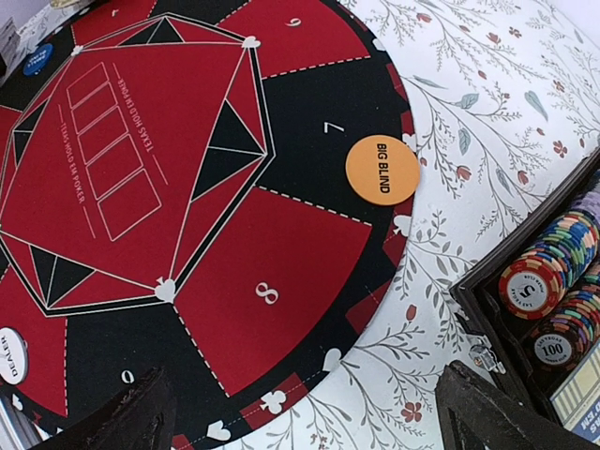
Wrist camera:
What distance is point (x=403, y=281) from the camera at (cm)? 18.1 cm.
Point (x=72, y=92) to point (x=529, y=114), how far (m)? 0.413 m.
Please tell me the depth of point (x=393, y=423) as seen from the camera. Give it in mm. 158 mm.
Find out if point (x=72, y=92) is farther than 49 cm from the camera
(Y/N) N.
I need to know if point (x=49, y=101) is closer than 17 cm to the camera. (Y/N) N.
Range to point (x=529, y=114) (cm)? 21.2 cm.
